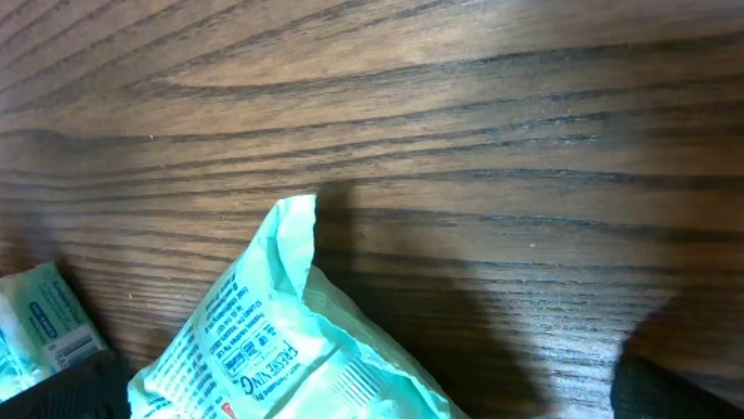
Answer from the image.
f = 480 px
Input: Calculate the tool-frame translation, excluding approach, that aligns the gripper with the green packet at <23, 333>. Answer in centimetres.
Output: 12.3 cm to the left, 3.6 cm down
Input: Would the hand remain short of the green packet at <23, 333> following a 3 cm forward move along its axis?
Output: Yes
